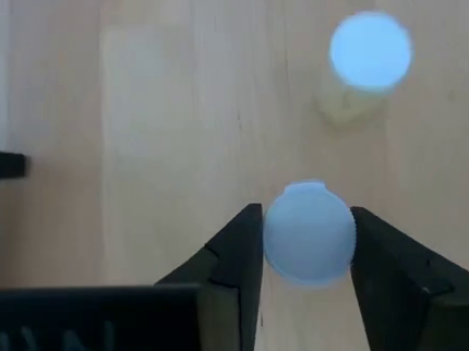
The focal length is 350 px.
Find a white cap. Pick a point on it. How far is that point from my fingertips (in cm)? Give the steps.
Where the fingertips would meet: at (311, 223), depth ≈ 11.0 cm
White cap: at (309, 222), depth ≈ 9.4 cm
Ahead = object depth - fingertip depth = 9.4 - 11.0 = -1.6 cm
Right of the fingertips ≈ -0.2 cm
Down from the fingertips ≈ -0.3 cm
Total distance = √(ahead² + right² + down²) = √((-1.6)² + (-0.2)² + (-0.3)²) = 1.6 cm
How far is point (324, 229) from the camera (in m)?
0.09
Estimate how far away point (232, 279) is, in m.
0.06
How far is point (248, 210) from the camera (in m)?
0.10
